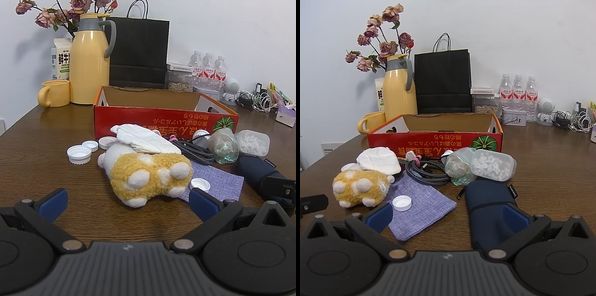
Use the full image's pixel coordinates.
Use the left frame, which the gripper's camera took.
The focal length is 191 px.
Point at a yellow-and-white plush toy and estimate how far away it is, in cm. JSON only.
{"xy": [147, 173], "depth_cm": 21.0}
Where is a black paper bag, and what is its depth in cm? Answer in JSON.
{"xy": [138, 53], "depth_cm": 69.3}
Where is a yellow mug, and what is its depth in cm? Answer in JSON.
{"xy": [54, 97], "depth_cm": 57.5}
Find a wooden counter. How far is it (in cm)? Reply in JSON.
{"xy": [27, 135], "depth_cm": 39.4}
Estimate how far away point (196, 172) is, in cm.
28.6
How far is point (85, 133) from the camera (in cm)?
42.0
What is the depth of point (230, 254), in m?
0.05
